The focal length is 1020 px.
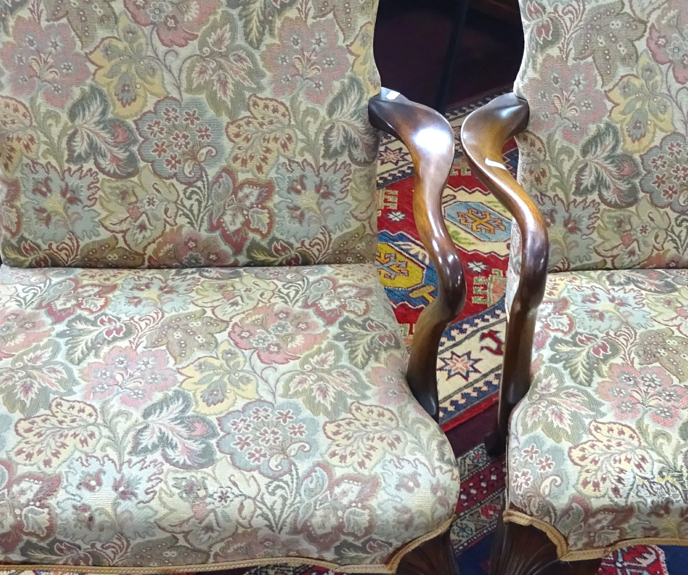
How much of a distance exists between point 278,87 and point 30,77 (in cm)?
29

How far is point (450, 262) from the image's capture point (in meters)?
1.01

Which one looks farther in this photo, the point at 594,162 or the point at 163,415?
the point at 594,162

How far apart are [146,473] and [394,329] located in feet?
1.13

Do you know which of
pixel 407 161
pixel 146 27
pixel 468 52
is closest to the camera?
pixel 146 27

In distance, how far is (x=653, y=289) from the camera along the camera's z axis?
1.28 metres

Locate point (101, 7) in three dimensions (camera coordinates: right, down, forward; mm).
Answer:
(-283, -329, 1208)

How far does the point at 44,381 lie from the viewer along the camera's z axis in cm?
110

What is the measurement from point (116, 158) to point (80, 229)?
102 millimetres

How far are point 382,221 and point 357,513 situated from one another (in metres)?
1.22

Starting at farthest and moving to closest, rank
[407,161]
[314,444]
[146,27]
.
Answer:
[407,161], [146,27], [314,444]

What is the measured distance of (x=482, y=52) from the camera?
9.31ft

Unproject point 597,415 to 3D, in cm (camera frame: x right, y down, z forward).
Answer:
(27, 14, 108)

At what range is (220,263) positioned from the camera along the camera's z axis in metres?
1.33

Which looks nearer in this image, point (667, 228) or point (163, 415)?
point (163, 415)

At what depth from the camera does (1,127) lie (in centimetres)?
124

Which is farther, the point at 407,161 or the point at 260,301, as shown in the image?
the point at 407,161

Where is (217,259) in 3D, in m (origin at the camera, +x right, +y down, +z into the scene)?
(-0.16, -0.04, 1.32)

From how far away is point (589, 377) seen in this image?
1126 millimetres

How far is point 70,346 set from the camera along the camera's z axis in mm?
1152

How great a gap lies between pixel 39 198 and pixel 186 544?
1.64ft

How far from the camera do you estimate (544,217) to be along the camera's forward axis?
1304mm

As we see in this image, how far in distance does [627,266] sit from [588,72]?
0.27m
